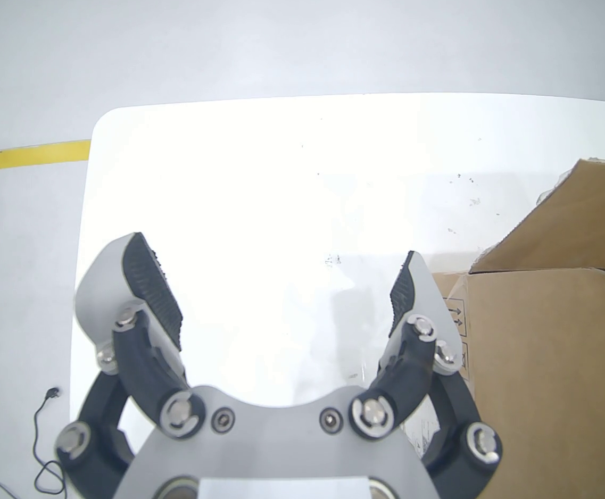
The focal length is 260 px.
**Question:** Who's closer to the camera, the surface at x=379, y=276 or the surface at x=222, y=31?
**Answer:** The surface at x=379, y=276.

**Question:** Who's closer to the camera, the surface at x=484, y=65 or the surface at x=329, y=162?
**Answer:** The surface at x=329, y=162.

**Question:** Who's closer to the camera, the surface at x=336, y=418 or the surface at x=527, y=82?
**Answer:** The surface at x=336, y=418.

**Question:** Judging from the image, how far is the surface at x=379, y=276 from the surface at x=484, y=65? I need it in metres.
**Answer:** 0.511 m.

